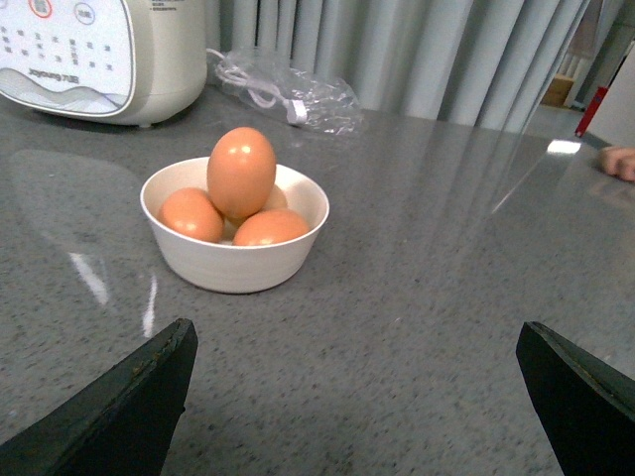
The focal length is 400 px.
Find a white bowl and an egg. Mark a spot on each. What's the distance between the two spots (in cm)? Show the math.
White bowl: pixel (225, 268), depth ≈ 22.3 cm
Egg: pixel (189, 212), depth ≈ 24.4 cm
Gap across the image ≈ 4.3 cm
Depth gap = 24.4 - 22.3 = 2.1 cm
Total distance = √(gap across the image² + depth gap²) = √(4.3² + 2.1²) = 4.8 cm
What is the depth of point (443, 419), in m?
0.20
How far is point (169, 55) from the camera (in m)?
0.39
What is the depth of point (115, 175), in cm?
34.6
